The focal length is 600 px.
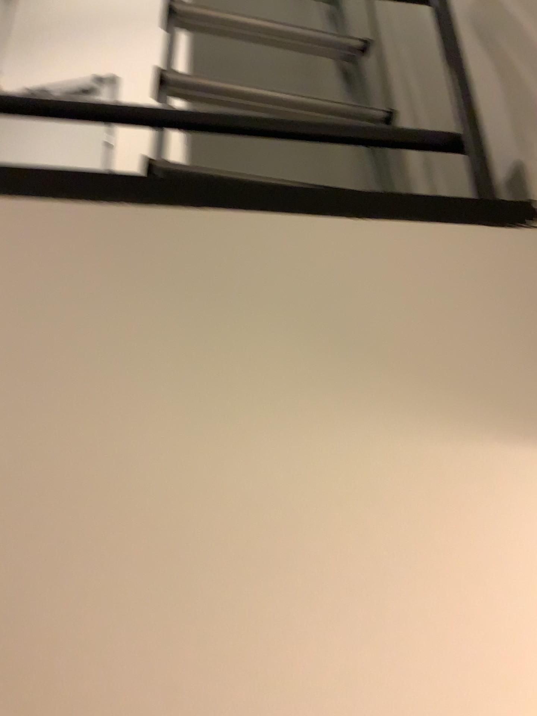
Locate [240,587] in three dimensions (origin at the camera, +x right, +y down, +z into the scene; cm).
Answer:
(-3, 24, 60)

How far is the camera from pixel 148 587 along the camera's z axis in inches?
23.1

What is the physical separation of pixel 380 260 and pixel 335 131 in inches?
10.8

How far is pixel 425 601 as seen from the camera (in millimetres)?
620

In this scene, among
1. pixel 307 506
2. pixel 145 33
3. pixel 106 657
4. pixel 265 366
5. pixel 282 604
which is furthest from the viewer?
pixel 145 33

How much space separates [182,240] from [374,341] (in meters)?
0.27

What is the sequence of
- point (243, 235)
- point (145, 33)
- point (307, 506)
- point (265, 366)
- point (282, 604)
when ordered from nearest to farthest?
point (282, 604) → point (307, 506) → point (265, 366) → point (243, 235) → point (145, 33)

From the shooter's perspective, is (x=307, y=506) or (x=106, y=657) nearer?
(x=106, y=657)

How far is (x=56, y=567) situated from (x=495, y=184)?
0.83 meters

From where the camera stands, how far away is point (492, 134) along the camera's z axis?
0.99 meters

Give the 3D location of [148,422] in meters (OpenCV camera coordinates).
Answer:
(-0.13, 0.08, 0.65)

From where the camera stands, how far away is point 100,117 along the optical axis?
90 cm

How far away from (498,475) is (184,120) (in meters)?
0.66

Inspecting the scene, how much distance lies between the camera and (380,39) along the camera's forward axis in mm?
1480

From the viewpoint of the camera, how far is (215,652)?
1.87ft

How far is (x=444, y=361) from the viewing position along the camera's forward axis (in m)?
0.75

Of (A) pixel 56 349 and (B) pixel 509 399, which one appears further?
(B) pixel 509 399

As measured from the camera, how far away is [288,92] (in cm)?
151

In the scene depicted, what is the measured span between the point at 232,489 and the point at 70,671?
0.22 meters

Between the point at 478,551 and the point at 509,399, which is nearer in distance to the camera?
the point at 478,551

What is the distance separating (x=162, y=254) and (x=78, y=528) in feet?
1.11

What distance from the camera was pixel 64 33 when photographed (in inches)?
147

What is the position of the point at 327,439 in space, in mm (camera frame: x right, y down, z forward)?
(68, 101, 680)
